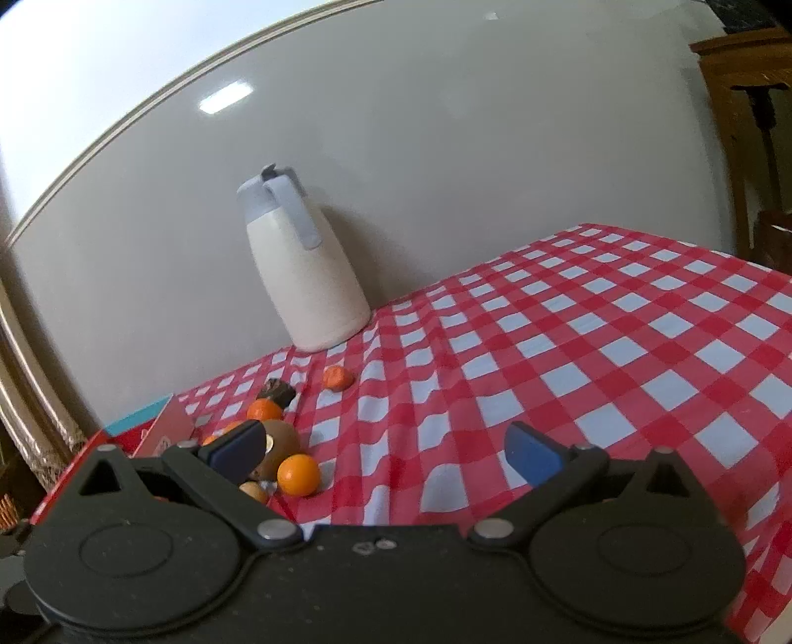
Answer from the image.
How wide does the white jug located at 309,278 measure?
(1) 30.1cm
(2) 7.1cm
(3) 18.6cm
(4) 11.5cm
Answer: 4
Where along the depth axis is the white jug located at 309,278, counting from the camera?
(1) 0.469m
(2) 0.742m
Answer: 1
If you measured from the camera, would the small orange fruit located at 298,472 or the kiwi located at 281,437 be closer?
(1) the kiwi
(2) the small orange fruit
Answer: 2
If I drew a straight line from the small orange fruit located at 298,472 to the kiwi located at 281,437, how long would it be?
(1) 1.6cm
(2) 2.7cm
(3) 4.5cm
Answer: 3
